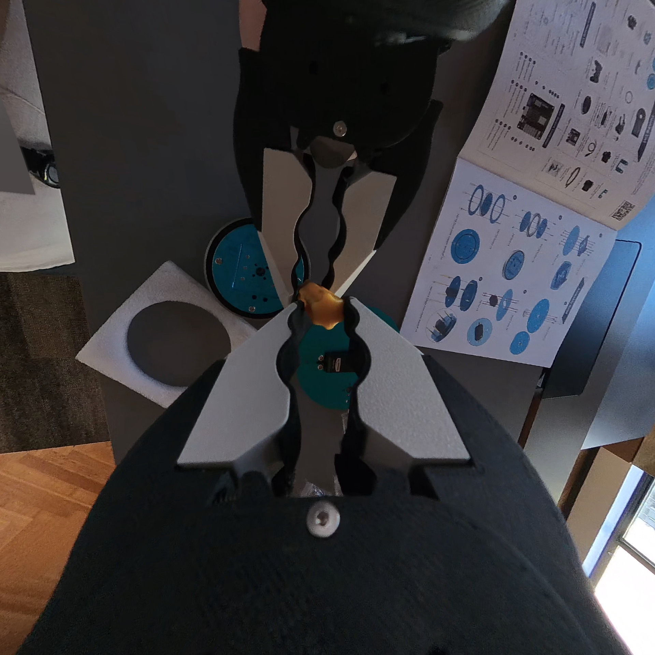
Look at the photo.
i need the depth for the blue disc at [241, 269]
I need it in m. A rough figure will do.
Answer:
0.25 meters
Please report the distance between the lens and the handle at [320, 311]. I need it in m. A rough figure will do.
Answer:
0.13 meters
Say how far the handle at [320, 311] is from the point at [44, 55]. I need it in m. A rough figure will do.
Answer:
0.26 meters
